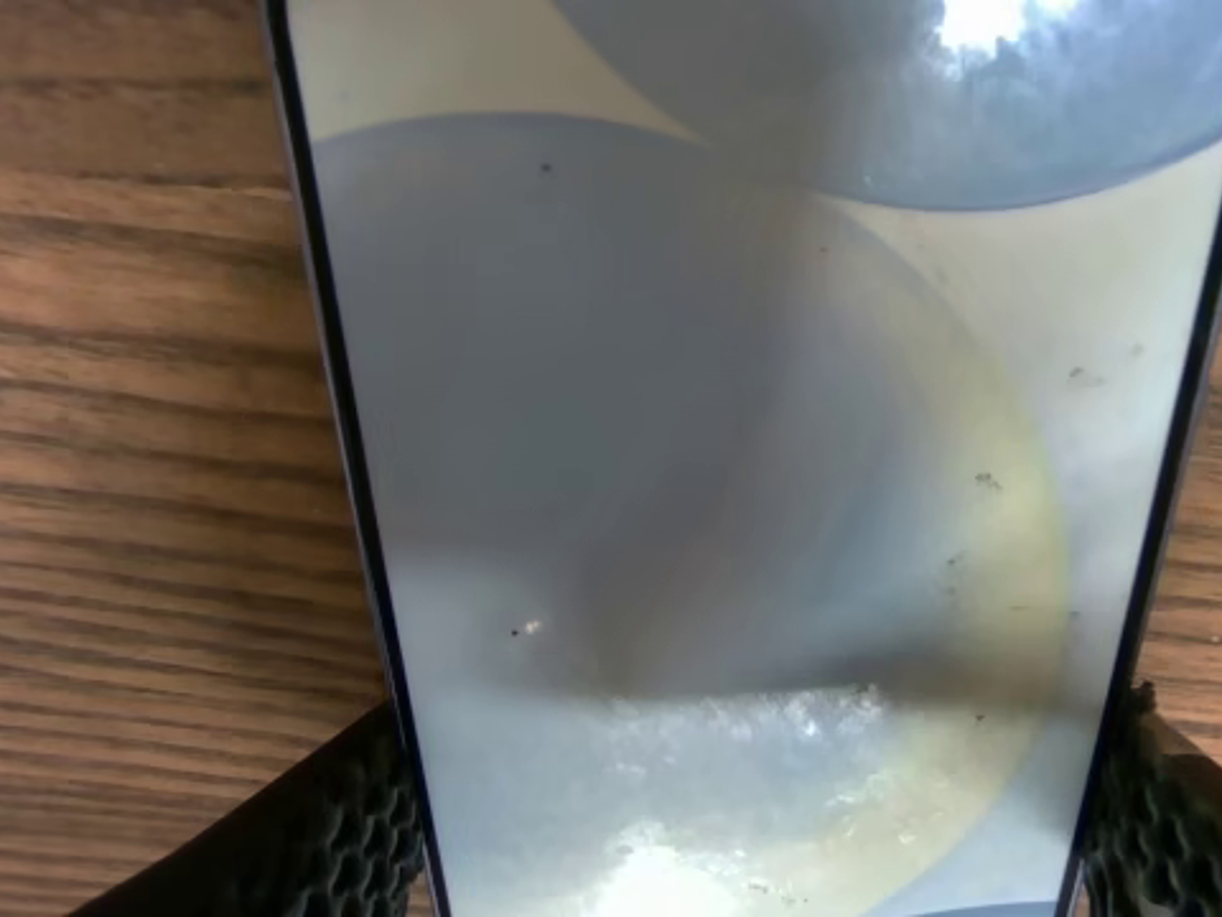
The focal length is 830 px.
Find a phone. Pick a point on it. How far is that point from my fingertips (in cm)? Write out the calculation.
Where the fingertips would meet: pixel (714, 754), depth: about 9.5 cm
Phone: pixel (775, 258), depth: about 7.1 cm
Forward = object depth - fingertip depth = 7.1 - 9.5 = -2.4 cm
Right of the fingertips: about 0.5 cm
Down from the fingertips: about -5.1 cm
Total distance = sqrt(forward^2 + right^2 + down^2) = sqrt((-2.4)^2 + 0.5^2 + (-5.1)^2) = 5.7 cm
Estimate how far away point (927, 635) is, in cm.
8.5
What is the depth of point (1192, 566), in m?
0.090
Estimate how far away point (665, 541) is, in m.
0.081
